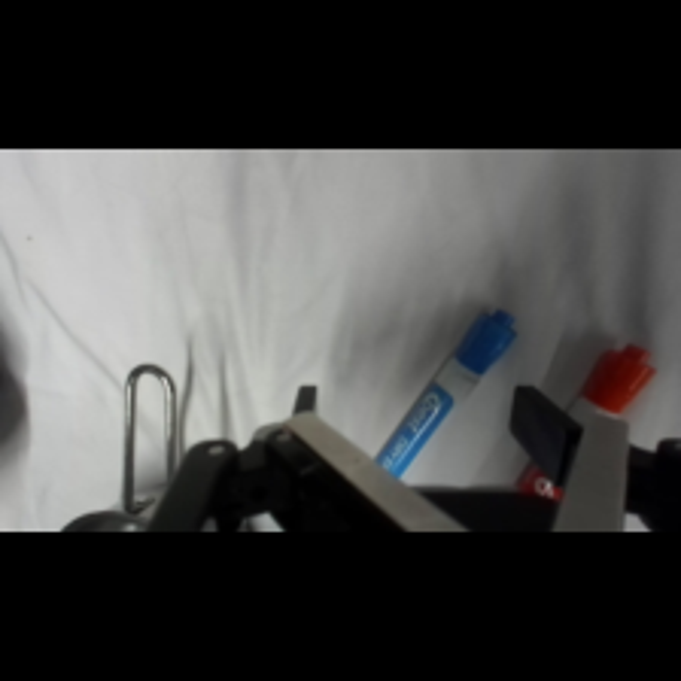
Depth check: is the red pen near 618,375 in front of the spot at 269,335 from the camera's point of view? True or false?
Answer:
true
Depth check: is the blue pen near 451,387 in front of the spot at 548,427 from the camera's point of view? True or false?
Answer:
false
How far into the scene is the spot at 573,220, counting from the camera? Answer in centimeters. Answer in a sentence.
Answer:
From where the picture was taken, the spot at 573,220 is about 15.1 cm away.
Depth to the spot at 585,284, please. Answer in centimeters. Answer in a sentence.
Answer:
The estimated depth of the spot at 585,284 from the camera is 15.5 cm.
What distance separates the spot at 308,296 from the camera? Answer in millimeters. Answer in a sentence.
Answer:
The estimated depth of the spot at 308,296 from the camera is 184 mm.
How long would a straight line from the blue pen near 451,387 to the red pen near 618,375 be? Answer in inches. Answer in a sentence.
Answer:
In the real scene, the blue pen near 451,387 and the red pen near 618,375 are separated by 2.6 in, point to point.
